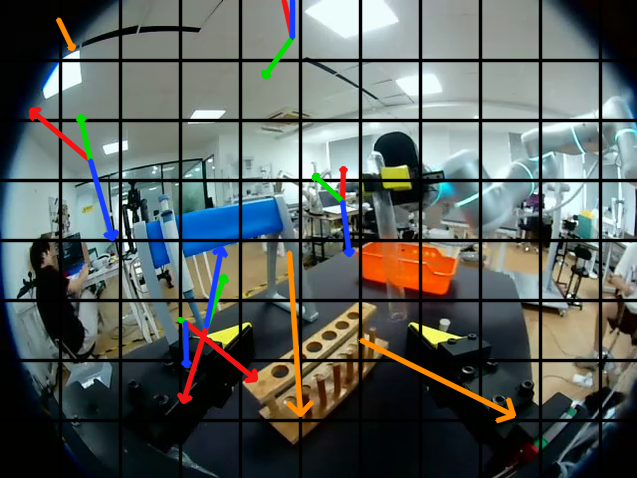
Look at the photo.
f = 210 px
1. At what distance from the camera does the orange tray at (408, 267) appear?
54 cm
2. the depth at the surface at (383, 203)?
22 cm
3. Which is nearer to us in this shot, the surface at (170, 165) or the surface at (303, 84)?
the surface at (303, 84)
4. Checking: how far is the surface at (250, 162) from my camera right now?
435 cm
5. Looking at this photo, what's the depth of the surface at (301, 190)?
292 cm
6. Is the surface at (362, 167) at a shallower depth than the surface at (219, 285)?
no
